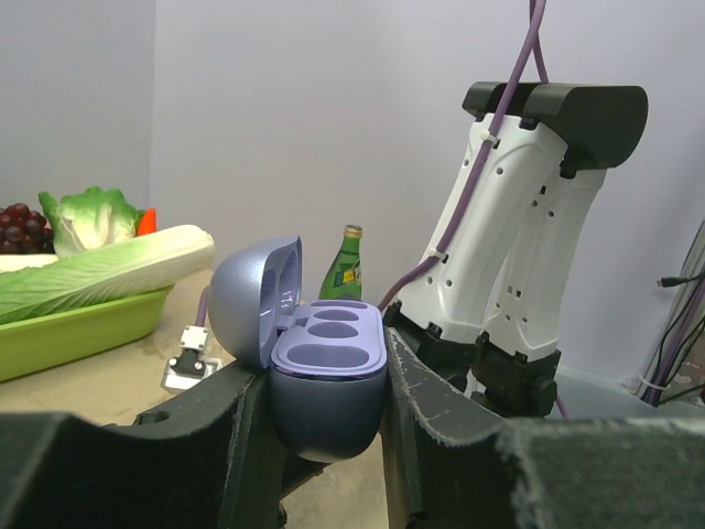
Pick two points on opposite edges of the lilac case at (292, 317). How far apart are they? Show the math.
Physical size ≈ 6.0 cm
Edges: (248, 248), (372, 440)
Size in the image = √((372 − 248)² + (440 − 248)²) = 229 px
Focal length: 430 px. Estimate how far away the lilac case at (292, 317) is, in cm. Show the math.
Distance = focal length × physical size ÷ size in the image = 430 × 6.0 ÷ 229 = 11.3 cm
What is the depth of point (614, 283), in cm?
69.3
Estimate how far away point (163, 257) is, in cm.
54.2
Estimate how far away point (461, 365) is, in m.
0.356
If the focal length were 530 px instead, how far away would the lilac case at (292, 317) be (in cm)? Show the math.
Distance = focal length × physical size ÷ size in the image = 530 × 6.0 ÷ 229 = 13.9 cm
